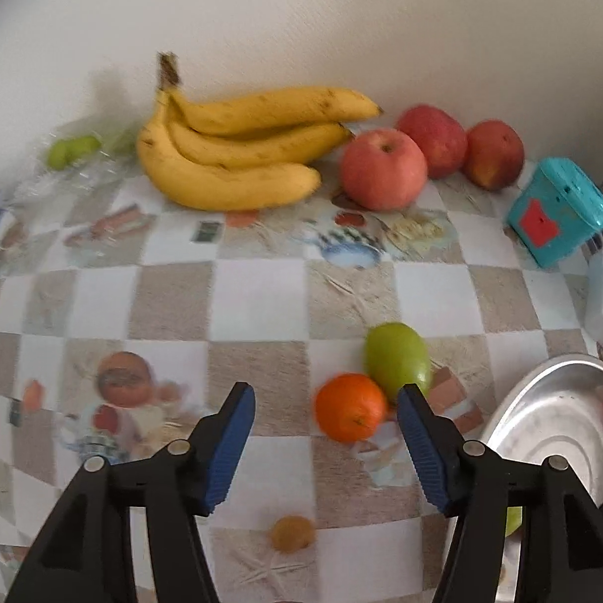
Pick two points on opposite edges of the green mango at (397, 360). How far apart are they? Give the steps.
True size ≈ 3.7 cm
Edge pixels: (367, 369), (427, 352)
Size in pixels = sqrt((427 - 367)^2 + (369 - 352)^2) = 62 px
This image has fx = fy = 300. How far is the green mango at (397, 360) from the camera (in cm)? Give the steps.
Depth = focal length * true size / size in pixels = 300 * 3.7 / 62 = 17.9 cm
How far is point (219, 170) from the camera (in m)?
0.22
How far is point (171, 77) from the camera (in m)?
0.19
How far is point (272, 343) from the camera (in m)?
0.20
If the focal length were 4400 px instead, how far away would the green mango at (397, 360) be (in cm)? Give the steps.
Depth = focal length * true size / size in pixels = 4400 * 3.7 / 62 = 262.6 cm
